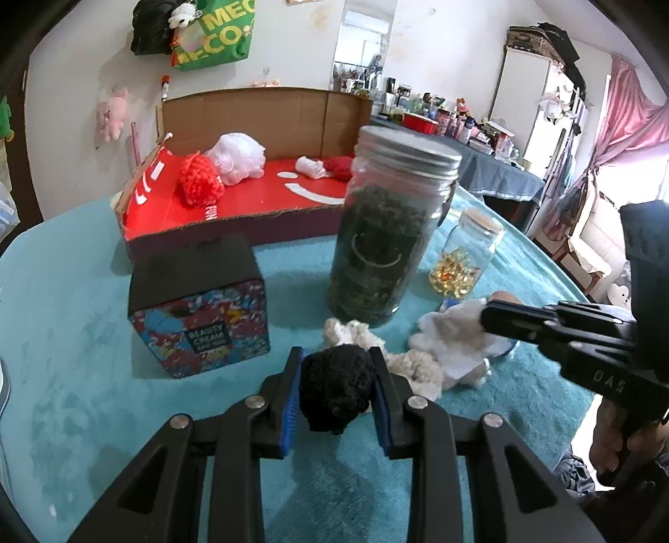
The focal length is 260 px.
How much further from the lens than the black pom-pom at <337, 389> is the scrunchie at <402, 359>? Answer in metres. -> Around 0.045 m
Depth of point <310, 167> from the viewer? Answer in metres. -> Around 0.362 m
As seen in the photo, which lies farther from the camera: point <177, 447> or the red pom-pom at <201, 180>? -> The red pom-pom at <201, 180>
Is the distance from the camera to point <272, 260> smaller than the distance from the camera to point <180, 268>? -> No
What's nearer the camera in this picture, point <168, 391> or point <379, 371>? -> Point <379, 371>
